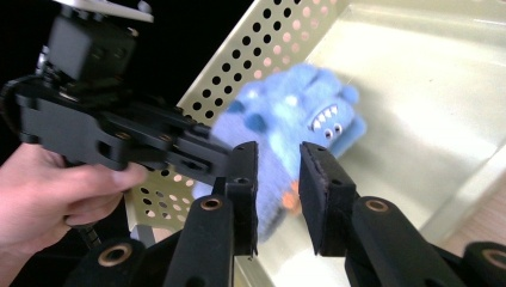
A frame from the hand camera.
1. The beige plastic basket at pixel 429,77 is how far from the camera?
~18.7 cm
